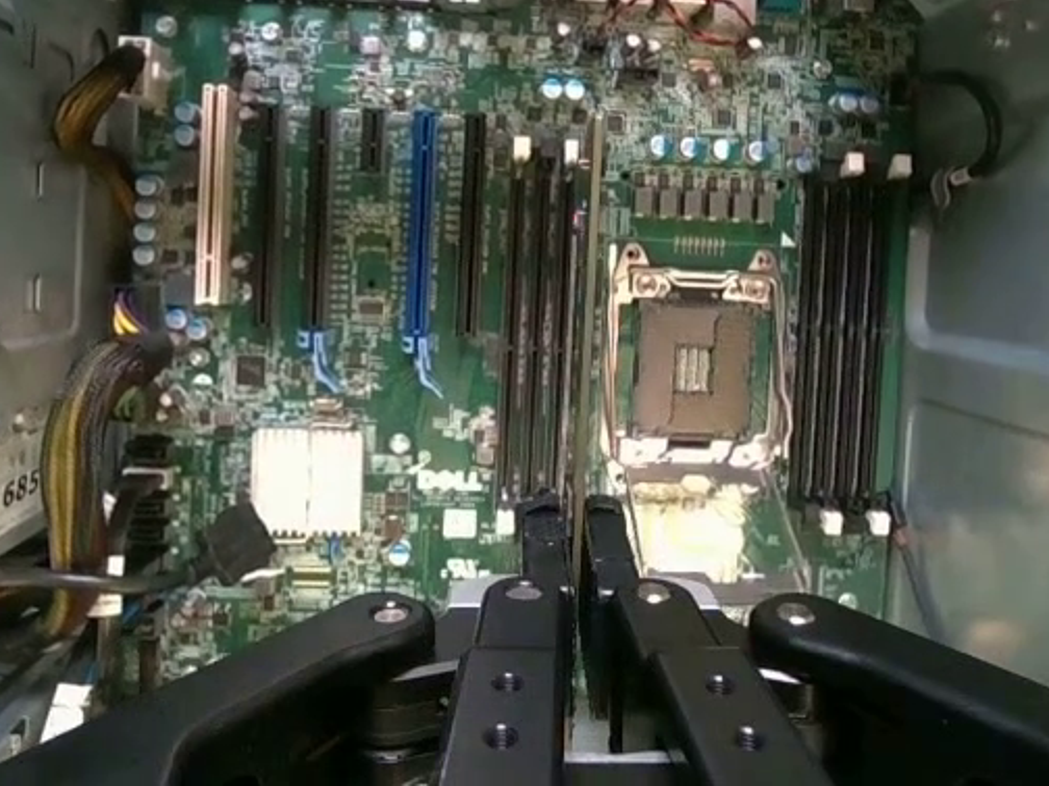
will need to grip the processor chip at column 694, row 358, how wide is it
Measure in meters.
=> 0.049 meters
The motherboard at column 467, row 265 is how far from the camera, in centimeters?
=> Depth: 33.3 centimeters.
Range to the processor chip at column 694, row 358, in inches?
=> The depth is 13.5 inches.
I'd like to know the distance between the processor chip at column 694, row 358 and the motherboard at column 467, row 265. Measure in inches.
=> Looks like 4.0 inches.
